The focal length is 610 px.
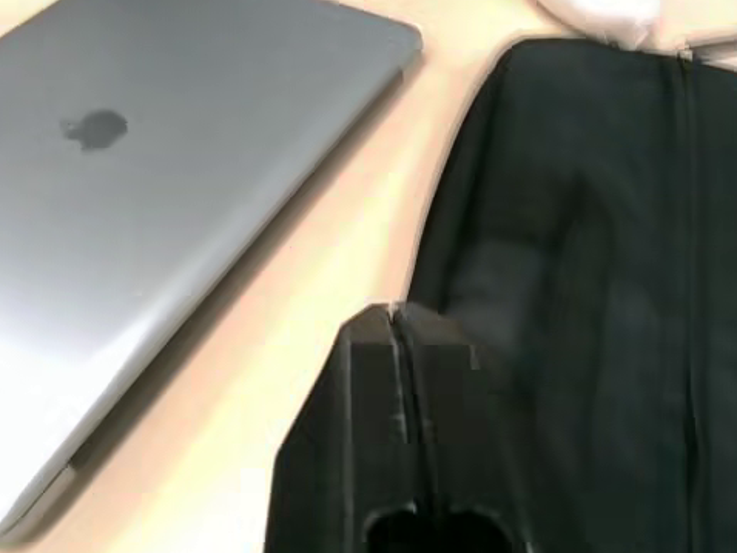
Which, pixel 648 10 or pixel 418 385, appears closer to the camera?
pixel 418 385

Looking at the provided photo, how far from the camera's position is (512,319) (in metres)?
0.219

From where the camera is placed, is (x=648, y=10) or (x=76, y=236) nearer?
(x=76, y=236)

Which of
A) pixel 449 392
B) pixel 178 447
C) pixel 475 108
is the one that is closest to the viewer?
pixel 449 392

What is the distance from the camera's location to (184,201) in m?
0.242

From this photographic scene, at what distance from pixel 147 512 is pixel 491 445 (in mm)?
161

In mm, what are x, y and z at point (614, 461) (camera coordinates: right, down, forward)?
(77, 58, 193)

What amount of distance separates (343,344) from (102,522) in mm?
151

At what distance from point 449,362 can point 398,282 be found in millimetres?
171

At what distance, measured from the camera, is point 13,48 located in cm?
30.5

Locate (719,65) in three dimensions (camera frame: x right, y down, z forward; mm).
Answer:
(187, -113, 326)

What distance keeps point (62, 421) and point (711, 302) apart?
23.2 cm

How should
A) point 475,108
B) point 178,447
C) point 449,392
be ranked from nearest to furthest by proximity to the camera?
point 449,392
point 178,447
point 475,108

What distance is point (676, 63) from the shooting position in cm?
31.8

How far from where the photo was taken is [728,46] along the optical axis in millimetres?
342

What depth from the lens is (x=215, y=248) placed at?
0.229 m

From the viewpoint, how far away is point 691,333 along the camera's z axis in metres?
0.220

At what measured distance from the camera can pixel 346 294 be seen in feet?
0.784

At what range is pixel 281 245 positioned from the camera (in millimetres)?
253

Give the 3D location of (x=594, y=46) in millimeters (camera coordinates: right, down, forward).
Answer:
(118, -120, 317)

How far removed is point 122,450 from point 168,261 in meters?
0.070

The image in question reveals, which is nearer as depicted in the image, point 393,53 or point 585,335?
point 585,335

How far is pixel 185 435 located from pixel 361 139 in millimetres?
160
